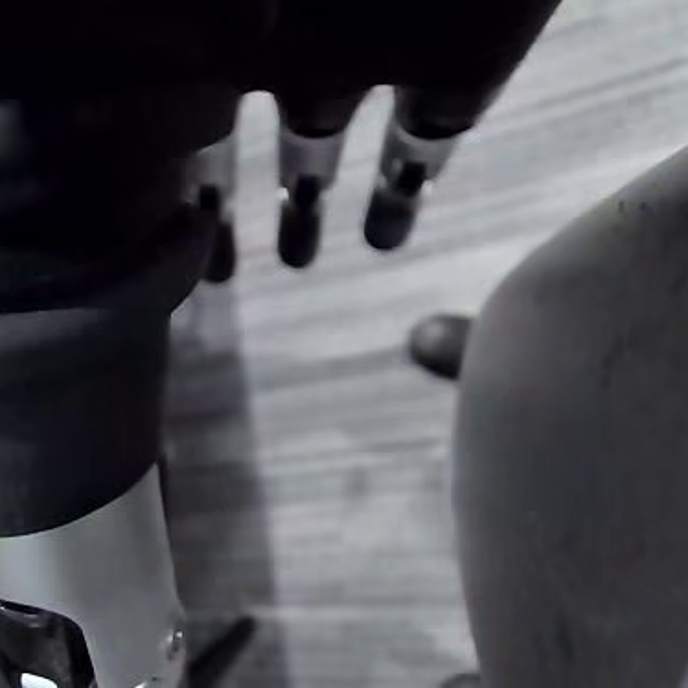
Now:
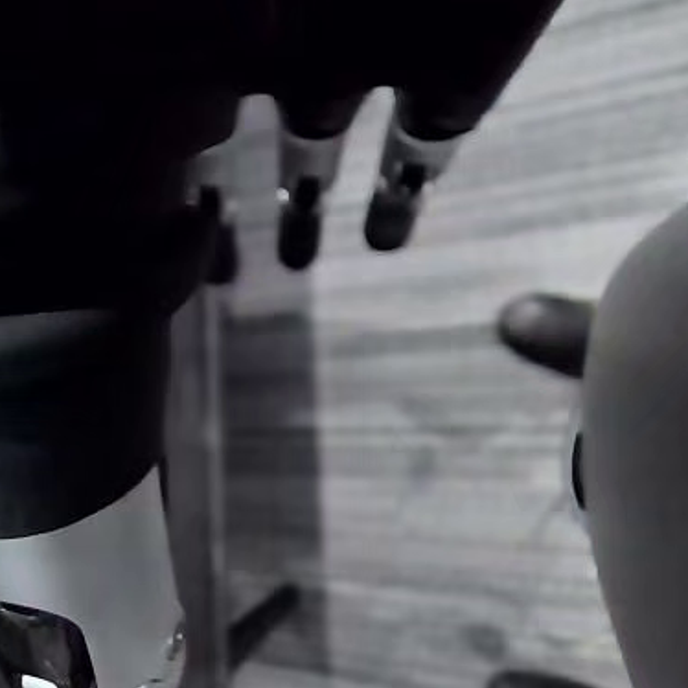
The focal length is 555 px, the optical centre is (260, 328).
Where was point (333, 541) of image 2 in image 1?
[283, 569]
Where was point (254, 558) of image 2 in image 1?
[210, 595]
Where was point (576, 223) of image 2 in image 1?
[470, 251]
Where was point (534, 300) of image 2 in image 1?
[437, 321]
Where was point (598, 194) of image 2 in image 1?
[486, 223]
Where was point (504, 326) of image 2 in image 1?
[415, 348]
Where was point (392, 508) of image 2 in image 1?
[335, 530]
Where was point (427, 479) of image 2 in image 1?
[363, 498]
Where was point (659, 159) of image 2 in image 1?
[534, 190]
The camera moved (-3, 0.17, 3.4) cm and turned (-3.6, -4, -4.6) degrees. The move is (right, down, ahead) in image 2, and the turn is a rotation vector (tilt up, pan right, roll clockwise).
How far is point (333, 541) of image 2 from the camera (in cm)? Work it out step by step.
Same point in image 1: (283, 569)
Lens distortion: small
Without the rotation = (283, 569) rotated by (3.6, 4, 4.6) degrees = (303, 532)
Shift in x = 303 - 333 = -30 px
Pixels from centre = 303 - 260 = 43 px
Depth = (focal length * move right - pixels from centre * move ahead) / shift = (555 * (-3) - 43 * 3.4) / (-30) = (-1665 - 146.2) / (-30) = -1811.2 / (-30) = 60.4 cm
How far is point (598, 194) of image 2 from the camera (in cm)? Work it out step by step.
Same point in image 1: (486, 223)
Lens distortion: small
Without the rotation = (486, 223) rotated by (3.6, 4, 4.6) degrees = (546, 203)
Shift in x = 546 - 598 = -52 px
Pixels from centre = 546 - 260 = 286 px
Depth = (focal length * move right - pixels from centre * move ahead) / shift = (555 * (-3) - 286 * 3.4) / (-52) = (-1665 - 972.4) / (-52) = -2637.4 / (-52) = 50.7 cm
